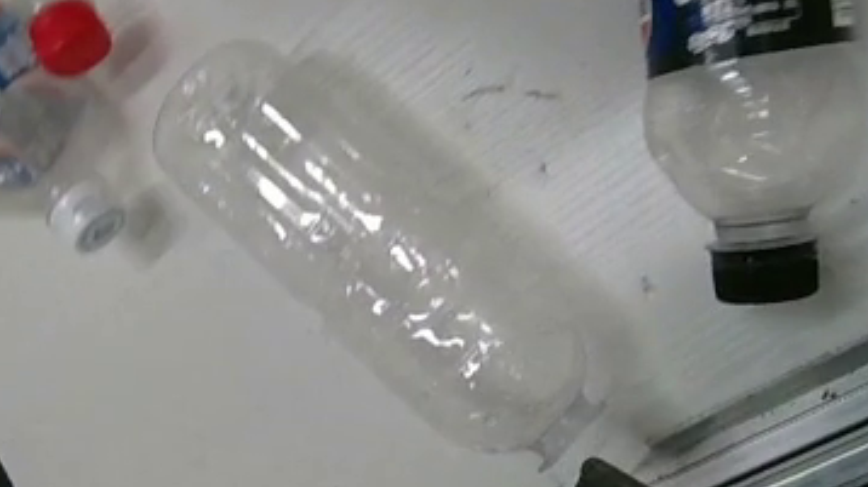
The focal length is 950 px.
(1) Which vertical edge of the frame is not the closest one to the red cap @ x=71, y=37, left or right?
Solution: right
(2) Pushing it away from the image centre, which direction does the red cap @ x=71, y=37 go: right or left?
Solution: left
